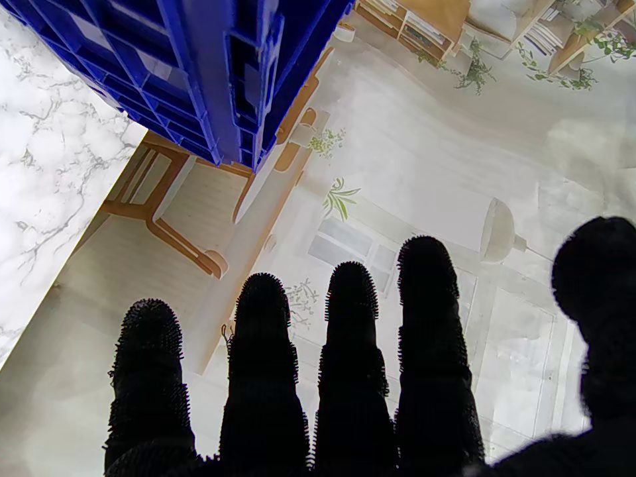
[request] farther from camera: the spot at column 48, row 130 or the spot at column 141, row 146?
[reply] The spot at column 141, row 146, it's more distant.
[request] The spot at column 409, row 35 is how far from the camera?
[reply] Around 820 mm.
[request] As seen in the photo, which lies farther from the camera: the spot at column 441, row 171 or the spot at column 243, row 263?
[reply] Looks like the spot at column 441, row 171.
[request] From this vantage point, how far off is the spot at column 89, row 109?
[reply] It's roughly 314 mm from the lens.
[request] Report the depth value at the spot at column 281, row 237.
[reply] Approximately 590 mm.
